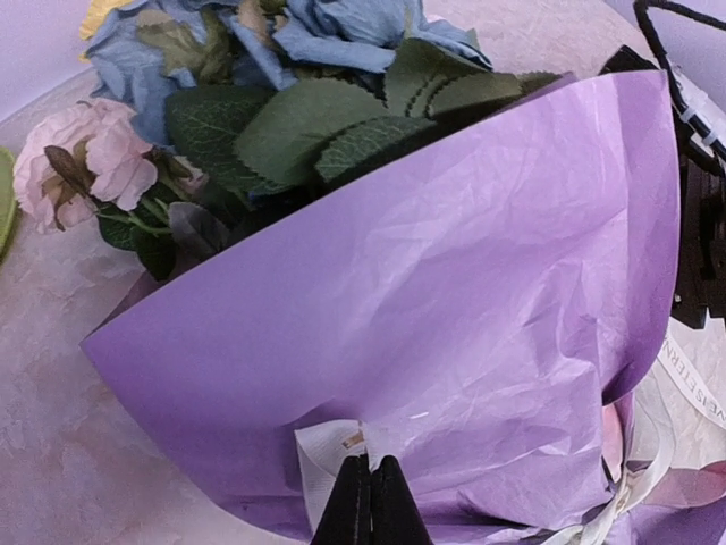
| direct distance the surface at (642,270)–the surface at (312,74) | 14 centimetres |
| the surface at (52,179) depth value | 17 centimetres |
| the surface at (312,74) depth | 13 centimetres |
| sensor-to-surface at (327,402) distance | 11 centimetres |
